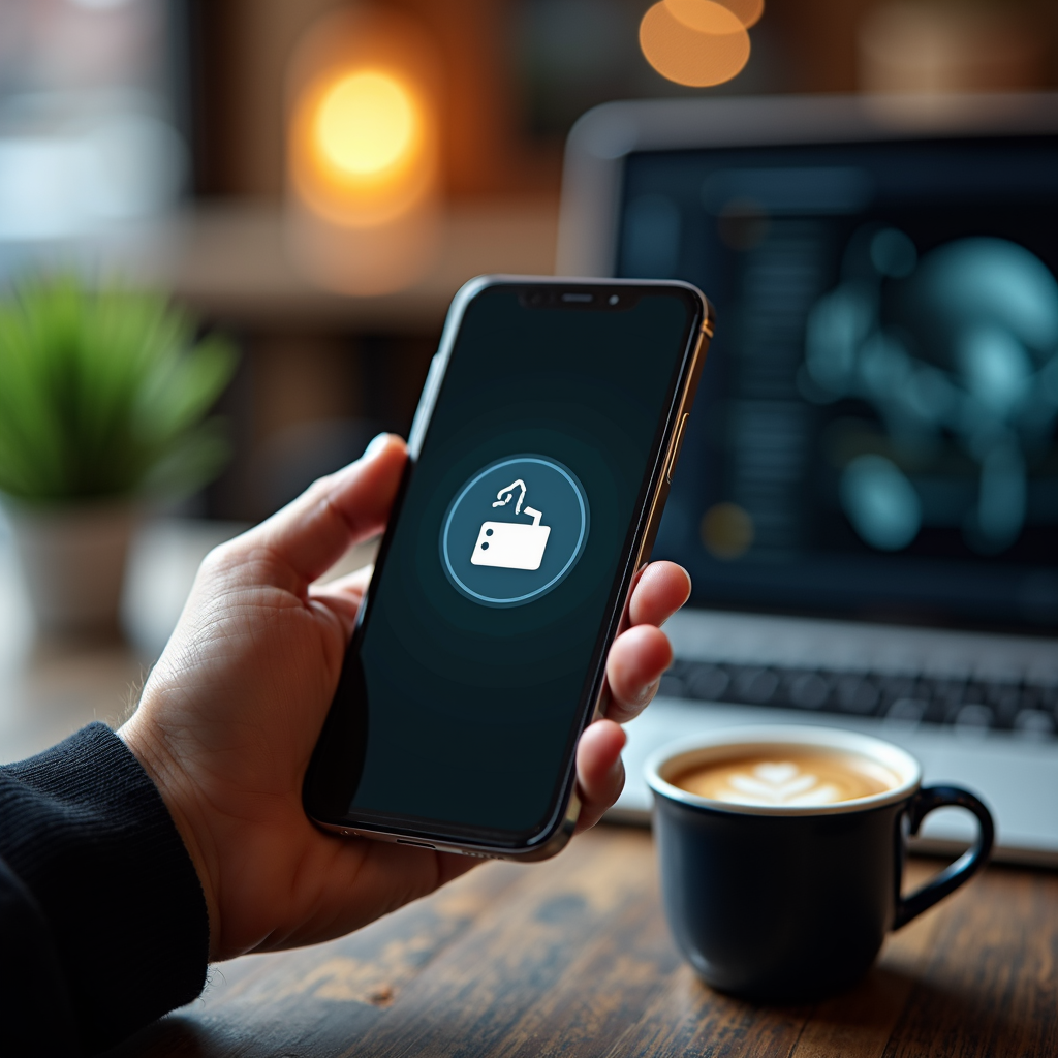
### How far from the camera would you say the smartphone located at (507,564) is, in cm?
46.6 cm

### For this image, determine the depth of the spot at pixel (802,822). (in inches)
16.7 in

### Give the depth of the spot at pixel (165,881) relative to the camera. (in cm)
41.5 cm

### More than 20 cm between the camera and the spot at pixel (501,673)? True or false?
true

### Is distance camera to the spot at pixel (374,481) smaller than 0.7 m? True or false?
true

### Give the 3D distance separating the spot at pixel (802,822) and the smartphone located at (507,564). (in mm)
104 mm

